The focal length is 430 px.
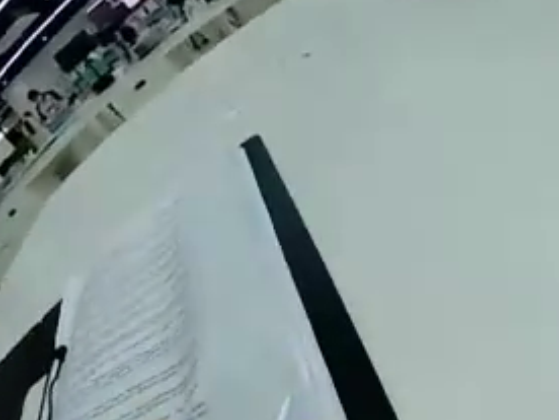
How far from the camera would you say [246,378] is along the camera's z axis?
6.33 inches

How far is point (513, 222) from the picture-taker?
0.498 ft

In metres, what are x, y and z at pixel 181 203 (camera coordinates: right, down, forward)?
(-0.080, -0.006, 0.342)

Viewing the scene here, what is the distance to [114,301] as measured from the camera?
0.955ft

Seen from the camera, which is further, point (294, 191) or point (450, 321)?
point (294, 191)

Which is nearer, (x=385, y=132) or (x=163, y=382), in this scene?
(x=163, y=382)

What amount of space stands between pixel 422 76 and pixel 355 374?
215 mm

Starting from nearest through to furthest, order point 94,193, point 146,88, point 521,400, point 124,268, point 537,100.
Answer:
1. point 521,400
2. point 537,100
3. point 124,268
4. point 94,193
5. point 146,88

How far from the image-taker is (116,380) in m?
0.217

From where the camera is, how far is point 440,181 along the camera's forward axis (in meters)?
0.193

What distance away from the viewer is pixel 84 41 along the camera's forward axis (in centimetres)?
477.4

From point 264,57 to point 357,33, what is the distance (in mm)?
192

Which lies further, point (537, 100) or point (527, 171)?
point (537, 100)

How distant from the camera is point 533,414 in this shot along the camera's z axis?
0.098m

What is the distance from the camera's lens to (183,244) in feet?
0.938

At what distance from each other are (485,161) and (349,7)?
435mm

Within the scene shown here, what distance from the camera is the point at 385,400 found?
5.13 inches

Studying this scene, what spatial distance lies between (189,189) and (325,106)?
0.131m

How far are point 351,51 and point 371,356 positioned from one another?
0.322 metres

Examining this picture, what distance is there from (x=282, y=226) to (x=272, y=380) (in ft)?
0.338

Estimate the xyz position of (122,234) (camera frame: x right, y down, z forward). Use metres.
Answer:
(-0.160, 0.022, 0.417)

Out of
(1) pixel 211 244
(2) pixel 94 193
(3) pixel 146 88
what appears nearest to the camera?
(1) pixel 211 244

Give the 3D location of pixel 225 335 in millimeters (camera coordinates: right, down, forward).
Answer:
(-25, 57, 189)
